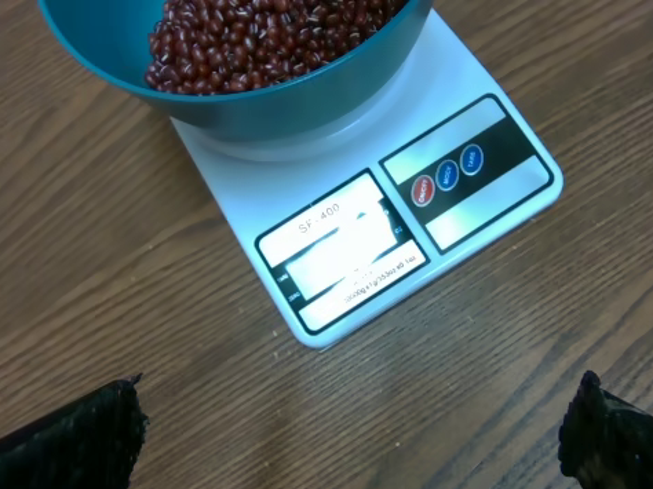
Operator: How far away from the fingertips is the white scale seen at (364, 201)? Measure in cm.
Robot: 13.6 cm
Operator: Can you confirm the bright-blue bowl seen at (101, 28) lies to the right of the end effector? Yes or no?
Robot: No
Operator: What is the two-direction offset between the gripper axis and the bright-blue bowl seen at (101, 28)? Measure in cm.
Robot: Left 11.2 cm, up 7.4 cm
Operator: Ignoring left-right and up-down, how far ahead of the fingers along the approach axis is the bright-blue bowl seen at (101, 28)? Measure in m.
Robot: 0.142 m
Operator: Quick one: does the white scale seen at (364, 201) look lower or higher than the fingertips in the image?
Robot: Higher
